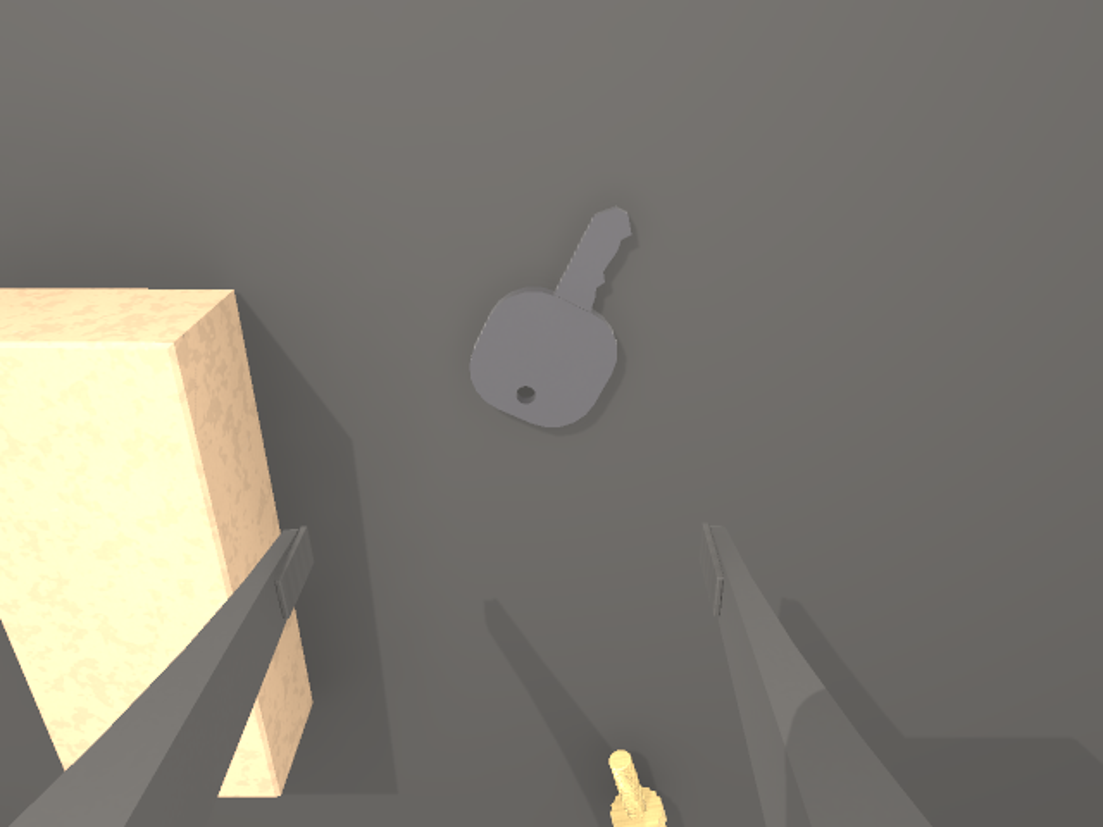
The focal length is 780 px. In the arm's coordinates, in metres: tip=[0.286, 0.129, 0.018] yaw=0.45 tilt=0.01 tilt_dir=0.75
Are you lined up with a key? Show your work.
Key: pixel (554, 336)
Spot straight below the gripper: (514, 429)
Error right in the picture ≈ 0.010 m
Error up in the picture ≈ 0.022 m
Picture right, in the arm's axes = (cos(yaw), sin(yaw)) = (cos(0.45), sin(0.45)) = (0.900, 0.435)
Picture up, in the arm's axes = (-sin(yaw), cos(yaw)) = (-0.435, 0.900)
Move = error right × picture right + error up × picture up = 0.010 × (0.900, 0.435) + 0.022 × (-0.435, 0.900) = (-0.001, 0.024) m
New position = tip + move = (0.286, 0.129) + (-0.001, 0.024) = (0.285, 0.153) m
Distance to move = √((-0.001)² + 0.024²) = 0.024 m
Lined up (within 0.02 m)? 0.024 ≥ 0.02, so no
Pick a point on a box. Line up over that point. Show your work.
Box: pixel (133, 507)
Spot straight below the gripper: (514, 429)
Error right in the picture ≈ -0.066 m
Error up in the picture ≈ 0.001 m
Picture right, in the arm's axes = (cos(yaw), sin(yaw)) = (cos(0.45), sin(0.45)) = (0.900, 0.435)
Picture up, in the arm's axes = (-sin(yaw), cos(yaw)) = (-0.435, 0.900)
Move = error right × picture right + error up × picture up = -0.066 × (0.900, 0.435) + 0.001 × (-0.435, 0.900) = (-0.060, -0.028) m
New position = tip + move = (0.286, 0.129) + (-0.060, -0.028) = (0.226, 0.101) m
Distance to move = √((-0.060)² + (-0.028)²) = 0.066 m
Lined up before the move (within 0.02 m)? 0.066 ≥ 0.02, so no
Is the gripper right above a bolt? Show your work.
Bolt: pixel (633, 800)
Spot straight below the gripper: (514, 429)
Error right in the picture ≈ 0.028 m
Error up in the picture ≈ -0.106 m
Picture right, in the arm's axes = (cos(yaw), sin(yaw)) = (cos(0.45), sin(0.45)) = (0.900, 0.435)
Picture up, in the arm's axes = (-sin(yaw), cos(yaw)) = (-0.435, 0.900)
Move = error right × picture right + error up × picture up = 0.028 × (0.900, 0.435) + (-0.106) × (-0.435, 0.900) = (0.071, -0.083) m
New position = tip + move = (0.286, 0.129) + (0.071, -0.083) = (0.357, 0.046) m
Distance to move = √(0.071² + (-0.083)²) = 0.109 m
Lined up (within 0.02 m)? 0.109 ≥ 0.02, so no
